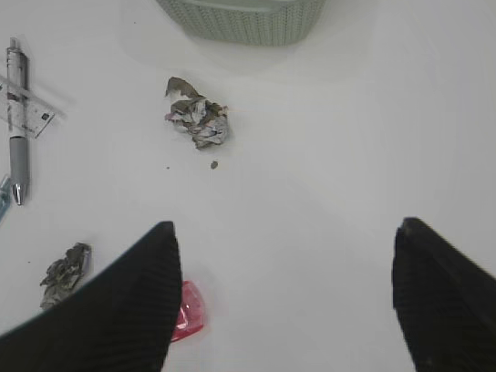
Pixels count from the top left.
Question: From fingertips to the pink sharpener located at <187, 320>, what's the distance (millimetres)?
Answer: 233 mm

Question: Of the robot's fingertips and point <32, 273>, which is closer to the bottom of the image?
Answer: point <32, 273>

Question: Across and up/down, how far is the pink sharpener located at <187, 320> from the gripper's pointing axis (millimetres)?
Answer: left 67 mm and down 175 mm

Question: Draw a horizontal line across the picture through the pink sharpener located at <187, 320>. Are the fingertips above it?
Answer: yes

